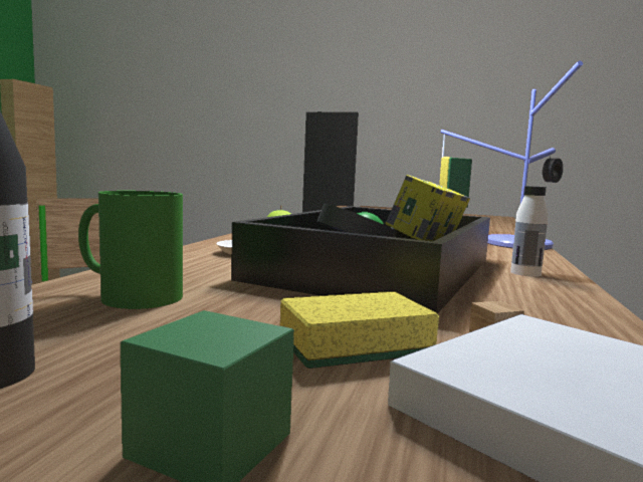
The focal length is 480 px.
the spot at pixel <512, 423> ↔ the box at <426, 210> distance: 42.0cm
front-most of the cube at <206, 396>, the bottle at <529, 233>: the cube
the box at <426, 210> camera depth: 63.8cm
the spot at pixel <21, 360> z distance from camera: 31.4cm
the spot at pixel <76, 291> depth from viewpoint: 53.0cm
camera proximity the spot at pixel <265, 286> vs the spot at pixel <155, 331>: the spot at pixel <155, 331>
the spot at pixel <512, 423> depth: 24.1cm
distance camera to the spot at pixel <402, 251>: 50.8cm
